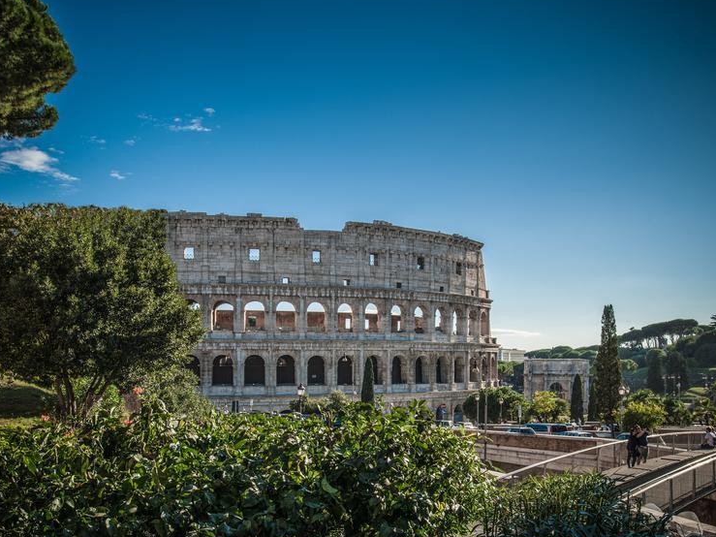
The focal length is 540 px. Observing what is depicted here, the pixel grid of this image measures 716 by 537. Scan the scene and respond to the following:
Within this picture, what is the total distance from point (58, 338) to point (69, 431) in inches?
323

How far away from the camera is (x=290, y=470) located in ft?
19.6

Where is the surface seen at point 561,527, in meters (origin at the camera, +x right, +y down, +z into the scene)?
(2.43, 3.10, 6.52)

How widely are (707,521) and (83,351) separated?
24140mm

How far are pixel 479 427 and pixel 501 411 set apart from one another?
13341 mm

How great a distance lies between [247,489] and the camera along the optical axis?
5555 millimetres

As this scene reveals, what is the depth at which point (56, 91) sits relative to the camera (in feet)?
61.1

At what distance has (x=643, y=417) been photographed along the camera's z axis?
86.4 ft

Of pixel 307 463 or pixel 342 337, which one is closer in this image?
pixel 307 463

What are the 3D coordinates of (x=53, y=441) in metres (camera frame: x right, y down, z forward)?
(-3.40, 1.93, 6.04)

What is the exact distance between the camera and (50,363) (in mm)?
14690

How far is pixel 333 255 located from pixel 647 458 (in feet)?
92.4

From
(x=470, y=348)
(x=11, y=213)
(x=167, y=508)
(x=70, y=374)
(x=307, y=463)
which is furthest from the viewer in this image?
(x=470, y=348)

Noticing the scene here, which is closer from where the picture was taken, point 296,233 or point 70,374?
point 70,374

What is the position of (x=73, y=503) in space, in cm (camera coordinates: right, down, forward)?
(-278, 229, 529)

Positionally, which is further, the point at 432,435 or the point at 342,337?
the point at 342,337

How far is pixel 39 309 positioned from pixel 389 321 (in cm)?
3092

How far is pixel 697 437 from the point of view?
2262 centimetres

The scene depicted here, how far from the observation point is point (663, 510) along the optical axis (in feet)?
38.0

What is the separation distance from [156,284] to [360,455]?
12.2 metres

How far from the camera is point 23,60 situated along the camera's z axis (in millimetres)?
16565

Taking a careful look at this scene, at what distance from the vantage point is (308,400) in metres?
34.4

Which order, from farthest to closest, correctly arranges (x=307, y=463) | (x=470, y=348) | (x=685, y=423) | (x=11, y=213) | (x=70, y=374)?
1. (x=470, y=348)
2. (x=685, y=423)
3. (x=11, y=213)
4. (x=70, y=374)
5. (x=307, y=463)
